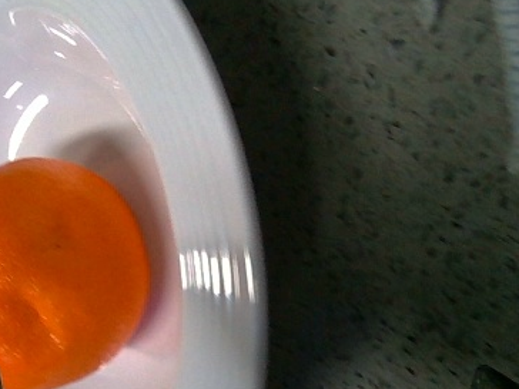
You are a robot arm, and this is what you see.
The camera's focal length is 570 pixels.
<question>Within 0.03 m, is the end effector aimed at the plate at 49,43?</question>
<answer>Nope.</answer>
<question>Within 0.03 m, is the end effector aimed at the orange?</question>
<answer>Nope.</answer>
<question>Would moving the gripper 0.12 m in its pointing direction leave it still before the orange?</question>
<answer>Nope.</answer>
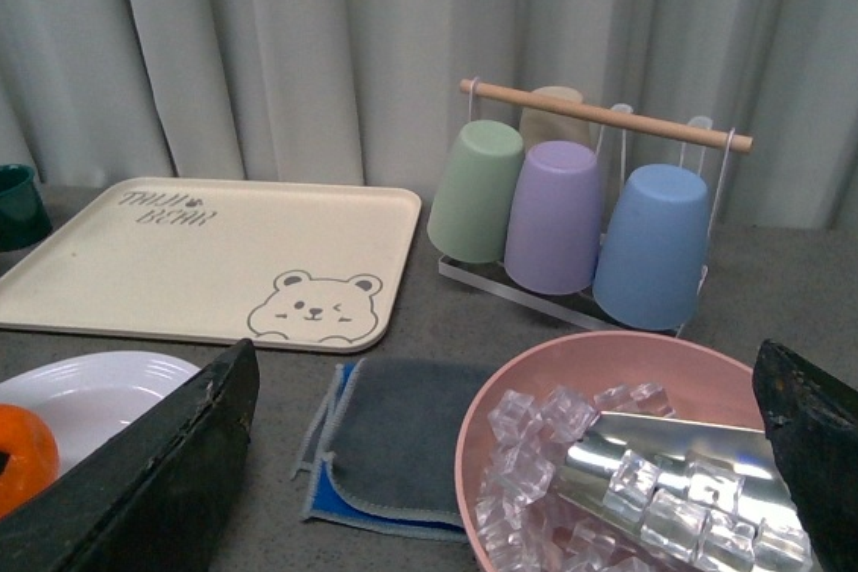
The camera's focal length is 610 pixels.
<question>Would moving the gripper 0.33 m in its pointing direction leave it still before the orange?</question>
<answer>Nope.</answer>
